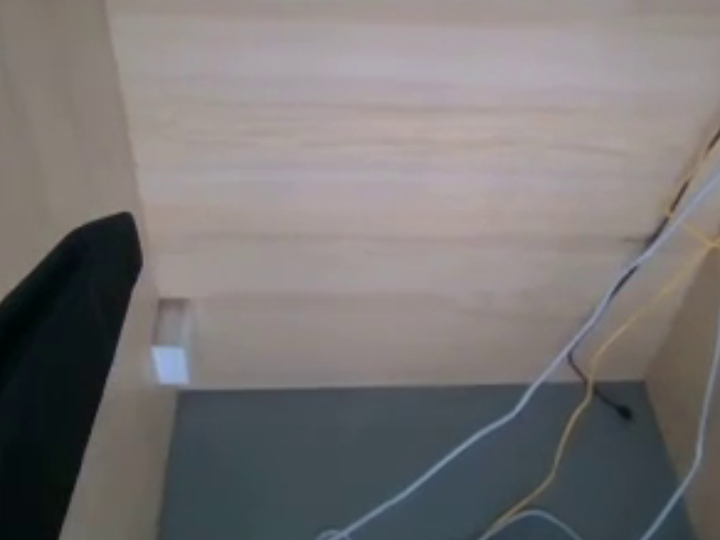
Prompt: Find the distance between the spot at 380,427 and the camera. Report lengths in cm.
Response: ~122.1 cm

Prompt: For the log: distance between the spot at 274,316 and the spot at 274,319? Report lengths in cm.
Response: ~0.6 cm

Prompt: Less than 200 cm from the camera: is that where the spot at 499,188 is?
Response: yes

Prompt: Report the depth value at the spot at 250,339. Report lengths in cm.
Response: ~116.4 cm

